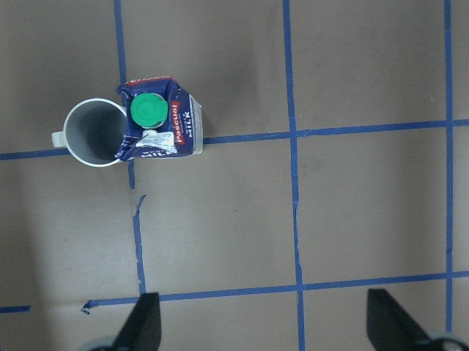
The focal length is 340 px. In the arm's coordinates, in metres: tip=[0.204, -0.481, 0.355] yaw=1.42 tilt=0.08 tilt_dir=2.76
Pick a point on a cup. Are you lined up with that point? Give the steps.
Cup: pixel (91, 133)
Spot straight below the gripper: (240, 205)
Gap right in the picture ≈ -0.206 m
Gap up in the picture ≈ 0.111 m
Picture right, in the arm's axes = (cos(yaw), sin(yaw)) = (cos(1.42), sin(1.42)) = (0.150, 0.989)
Picture up, in the arm's axes = (-sin(yaw), cos(yaw)) = (-0.989, 0.150)
Move = gap right × picture right + gap up × picture up = -0.206 × (0.150, 0.989) + 0.111 × (-0.989, 0.150) = (-0.141, -0.187) m
Goal = tip + move = (0.204, -0.481) + (-0.141, -0.187) = (0.063, -0.668) m
Distance to move = √((-0.141)² + (-0.187)²) = 0.234 m
Lined up (within 0.02 m)? 0.234 ≥ 0.02, so no
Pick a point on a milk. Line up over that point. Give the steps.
Milk: pixel (157, 121)
Spot straight below the gripper: (240, 205)
Gap right in the picture ≈ -0.079 m
Gap up in the picture ≈ 0.104 m
Picture right, in the arm's axes = (cos(yaw), sin(yaw)) = (cos(1.42), sin(1.42)) = (0.150, 0.989)
Picture up, in the arm's axes = (-sin(yaw), cos(yaw)) = (-0.989, 0.150)
Move = gap right × picture right + gap up × picture up = -0.079 × (0.150, 0.989) + 0.104 × (-0.989, 0.150) = (-0.115, -0.063) m
Goal = tip + move = (0.204, -0.481) + (-0.115, -0.063) = (0.089, -0.544) m
Distance to move = √((-0.115)² + (-0.063)²) = 0.131 m
Lined up to begin with (within 0.02 m)? 0.131 ≥ 0.02, so no
